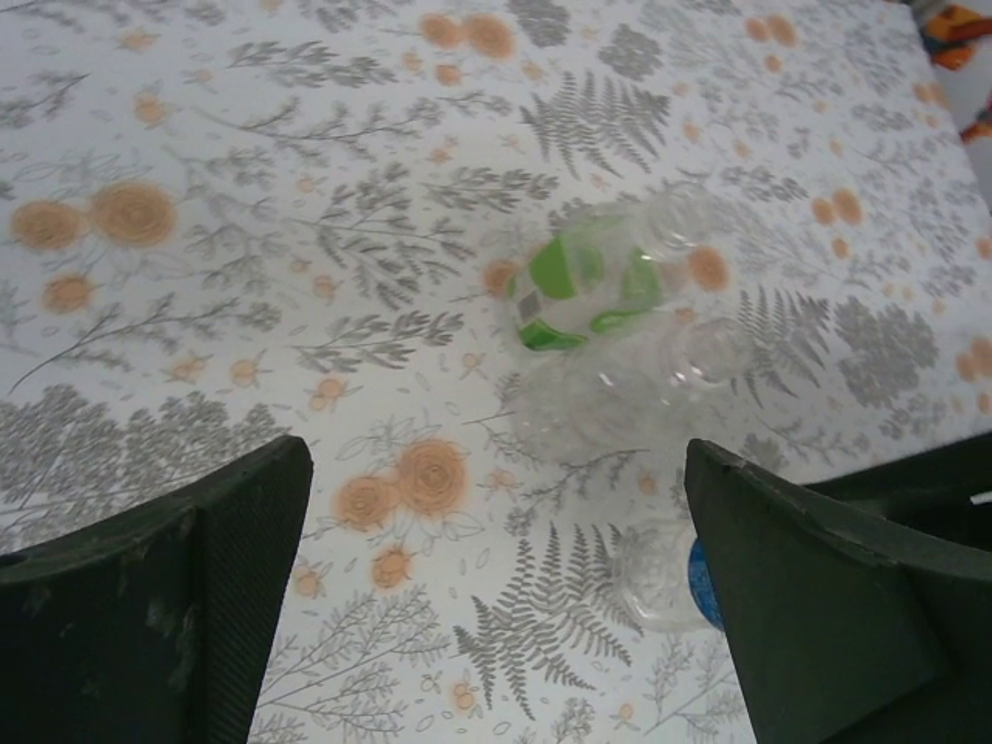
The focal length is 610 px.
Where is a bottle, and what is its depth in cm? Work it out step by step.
Location: (662, 588)
Endpoints: (645, 523), (675, 631)
Apparent size = √((675 − 645)² + (631 − 523)²) = 112 px
Actual size ≈ 7.2 cm
Distance from the camera = focal length × actual size / apparent size = 610 × 7.2 / 112 = 39.2 cm
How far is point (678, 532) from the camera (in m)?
0.417
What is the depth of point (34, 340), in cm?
29.8
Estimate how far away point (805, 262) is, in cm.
54.7
